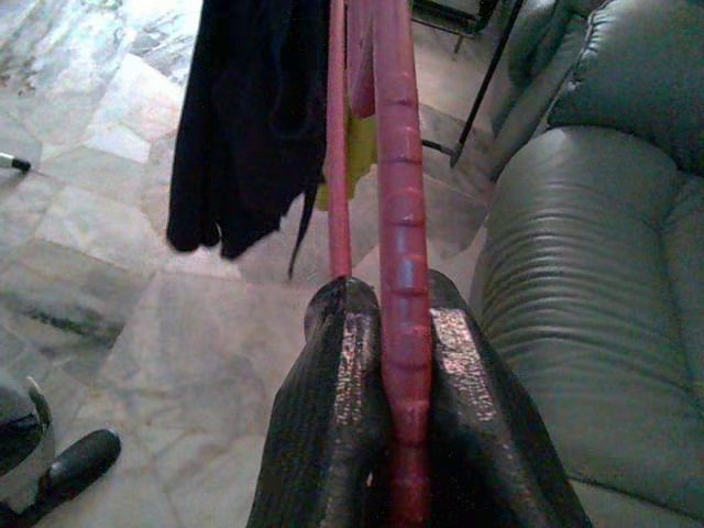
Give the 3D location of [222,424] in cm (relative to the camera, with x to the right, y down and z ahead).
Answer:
(-21.8, 28.4, 75.7)

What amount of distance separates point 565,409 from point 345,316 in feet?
1.509

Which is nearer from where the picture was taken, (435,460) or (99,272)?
(435,460)

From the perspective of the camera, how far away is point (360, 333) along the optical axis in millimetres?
66

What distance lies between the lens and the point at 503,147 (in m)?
1.027

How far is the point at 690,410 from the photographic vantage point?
47.5 cm

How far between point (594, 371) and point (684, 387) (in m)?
0.125

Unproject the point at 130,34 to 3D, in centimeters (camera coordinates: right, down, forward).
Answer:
(-63.7, -64.4, 128.7)

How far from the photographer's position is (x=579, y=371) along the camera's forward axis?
460mm

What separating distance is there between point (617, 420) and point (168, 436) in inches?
25.62

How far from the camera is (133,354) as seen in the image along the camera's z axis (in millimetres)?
795

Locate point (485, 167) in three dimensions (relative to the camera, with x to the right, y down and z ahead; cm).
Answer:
(37.2, -24.6, 122.2)

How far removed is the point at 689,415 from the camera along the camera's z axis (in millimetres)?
469

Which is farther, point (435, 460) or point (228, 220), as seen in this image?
point (228, 220)

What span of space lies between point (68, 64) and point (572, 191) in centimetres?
126.5

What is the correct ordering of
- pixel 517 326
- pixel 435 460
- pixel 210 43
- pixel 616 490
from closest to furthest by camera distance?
pixel 435 460
pixel 210 43
pixel 616 490
pixel 517 326

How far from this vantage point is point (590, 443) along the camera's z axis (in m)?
0.429

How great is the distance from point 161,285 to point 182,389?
0.715ft

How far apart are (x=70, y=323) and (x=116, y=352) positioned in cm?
10.3

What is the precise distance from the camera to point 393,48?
0.232 feet

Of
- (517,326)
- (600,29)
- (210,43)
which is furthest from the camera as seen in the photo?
(600,29)

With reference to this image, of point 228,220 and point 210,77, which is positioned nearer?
point 210,77

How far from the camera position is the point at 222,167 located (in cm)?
38.8
